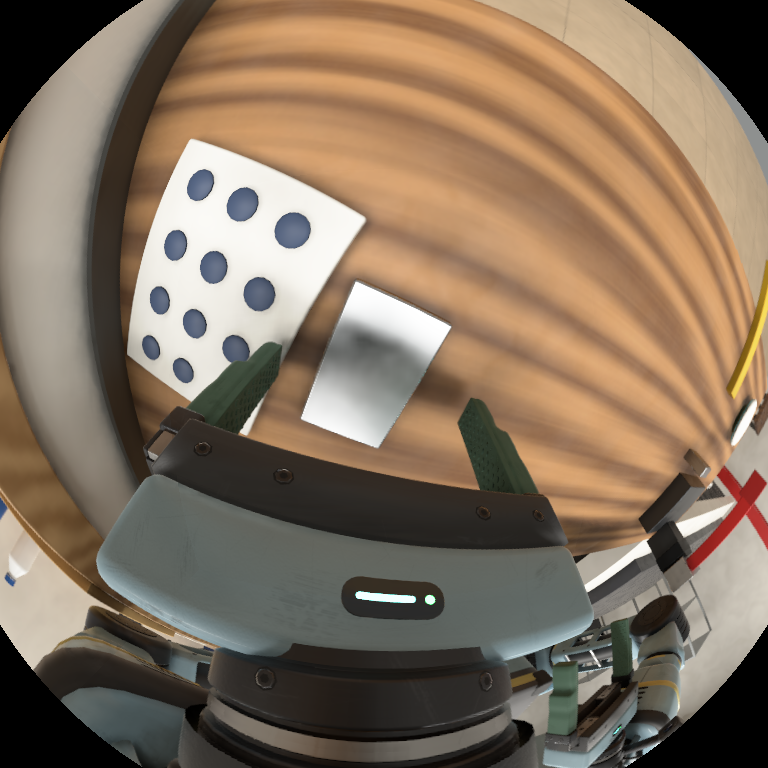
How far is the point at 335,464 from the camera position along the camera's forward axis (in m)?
0.064

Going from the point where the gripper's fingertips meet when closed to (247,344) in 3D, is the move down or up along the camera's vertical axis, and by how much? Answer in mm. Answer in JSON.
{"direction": "up", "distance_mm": 25}

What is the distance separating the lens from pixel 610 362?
0.532 ft

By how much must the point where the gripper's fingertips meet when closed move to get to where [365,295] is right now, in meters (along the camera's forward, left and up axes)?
(-0.014, 0.005, 0.048)

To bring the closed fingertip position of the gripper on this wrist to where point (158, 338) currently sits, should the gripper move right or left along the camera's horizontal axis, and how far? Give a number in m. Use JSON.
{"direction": "left", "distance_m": 0.157}

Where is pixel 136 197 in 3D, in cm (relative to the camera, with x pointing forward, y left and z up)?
(10.2, 17.5, 13.2)

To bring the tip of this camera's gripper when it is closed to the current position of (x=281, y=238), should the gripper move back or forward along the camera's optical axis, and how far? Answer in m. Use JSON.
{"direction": "back", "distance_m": 0.033}

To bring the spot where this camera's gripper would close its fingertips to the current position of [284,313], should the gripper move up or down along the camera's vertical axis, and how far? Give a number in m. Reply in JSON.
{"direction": "up", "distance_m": 0.041}

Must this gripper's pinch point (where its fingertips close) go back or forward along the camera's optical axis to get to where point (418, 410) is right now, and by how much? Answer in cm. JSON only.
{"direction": "forward", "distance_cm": 3.0}

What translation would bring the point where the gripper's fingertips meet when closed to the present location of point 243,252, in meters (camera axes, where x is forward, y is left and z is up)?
(-0.028, 0.073, 0.074)

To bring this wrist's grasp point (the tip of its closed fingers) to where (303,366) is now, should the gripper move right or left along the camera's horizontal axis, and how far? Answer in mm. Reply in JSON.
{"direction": "left", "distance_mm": 46}

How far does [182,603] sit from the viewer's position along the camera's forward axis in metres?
0.024

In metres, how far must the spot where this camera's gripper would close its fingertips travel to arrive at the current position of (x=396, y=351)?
0.023

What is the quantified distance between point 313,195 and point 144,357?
17.3cm

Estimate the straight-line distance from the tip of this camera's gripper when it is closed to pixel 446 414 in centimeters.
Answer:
6.0

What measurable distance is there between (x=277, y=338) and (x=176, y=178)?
0.128 m

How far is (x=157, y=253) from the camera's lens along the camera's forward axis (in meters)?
0.119

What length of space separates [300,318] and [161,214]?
0.122 meters

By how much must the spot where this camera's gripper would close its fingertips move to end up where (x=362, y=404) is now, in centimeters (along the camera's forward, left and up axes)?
(1.8, 0.9, -1.2)

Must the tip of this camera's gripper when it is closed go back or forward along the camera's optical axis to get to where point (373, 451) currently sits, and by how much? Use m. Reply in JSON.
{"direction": "forward", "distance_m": 0.048}
